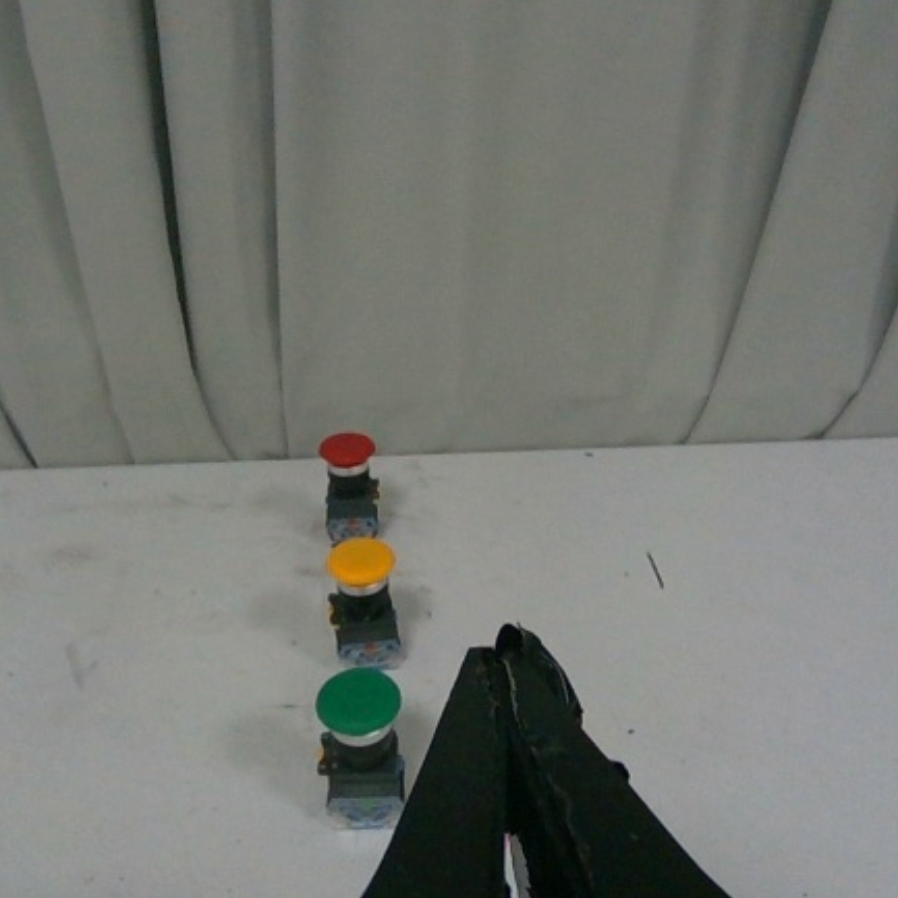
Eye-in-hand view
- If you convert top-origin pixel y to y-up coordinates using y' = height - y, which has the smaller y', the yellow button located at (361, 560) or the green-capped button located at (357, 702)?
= the green-capped button
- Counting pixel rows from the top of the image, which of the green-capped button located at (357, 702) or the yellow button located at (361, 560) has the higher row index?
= the green-capped button
